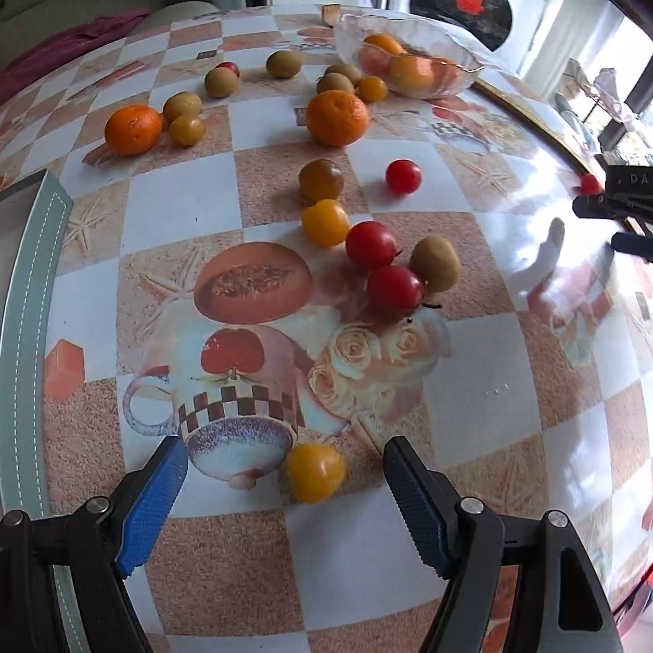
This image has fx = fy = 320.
In the image, to move the yellow cherry tomato @ (315,472) to the kiwi @ (435,263), is the direction down or up? Answer: up
To reach the kiwi @ (435,263), which way would the yellow cherry tomato @ (315,472) need to slide across the image, right or left? Answer: right
Quick check: is the yellow cherry tomato @ (315,472) less than 4 centimeters wide? Answer: yes
